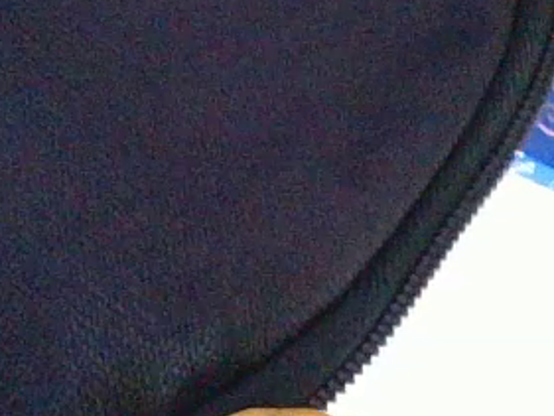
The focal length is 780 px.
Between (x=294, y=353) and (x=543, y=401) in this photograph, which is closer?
(x=294, y=353)

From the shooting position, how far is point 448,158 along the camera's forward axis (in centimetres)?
12.7

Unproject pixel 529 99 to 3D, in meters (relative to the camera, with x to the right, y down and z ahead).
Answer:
(0.043, -0.019, 0.131)

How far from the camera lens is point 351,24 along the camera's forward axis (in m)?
0.132

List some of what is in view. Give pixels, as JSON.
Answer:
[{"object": "zip", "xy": [430, 259]}]

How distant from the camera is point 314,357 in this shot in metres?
0.112

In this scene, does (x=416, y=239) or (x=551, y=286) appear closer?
(x=416, y=239)

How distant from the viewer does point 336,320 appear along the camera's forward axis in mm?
114

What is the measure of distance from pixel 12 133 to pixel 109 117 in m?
0.014

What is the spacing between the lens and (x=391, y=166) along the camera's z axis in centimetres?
12.4

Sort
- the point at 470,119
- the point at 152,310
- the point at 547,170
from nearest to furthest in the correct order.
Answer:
the point at 152,310
the point at 470,119
the point at 547,170

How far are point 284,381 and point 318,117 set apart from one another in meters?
0.043

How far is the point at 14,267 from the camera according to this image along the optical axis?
109mm

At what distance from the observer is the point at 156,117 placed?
0.397 feet

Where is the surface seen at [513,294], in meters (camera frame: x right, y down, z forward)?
(0.059, 0.021, 0.196)

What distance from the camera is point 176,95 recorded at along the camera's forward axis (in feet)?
0.403

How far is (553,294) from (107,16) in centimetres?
13.6

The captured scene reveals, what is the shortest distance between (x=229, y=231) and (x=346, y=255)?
0.018m
